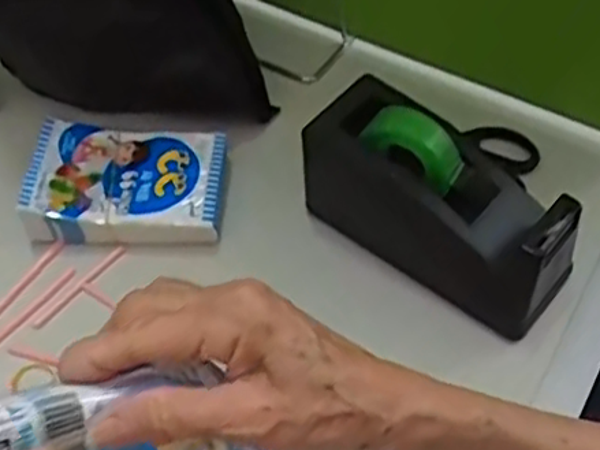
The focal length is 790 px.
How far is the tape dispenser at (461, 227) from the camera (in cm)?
42.5
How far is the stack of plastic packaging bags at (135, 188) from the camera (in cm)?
45.8
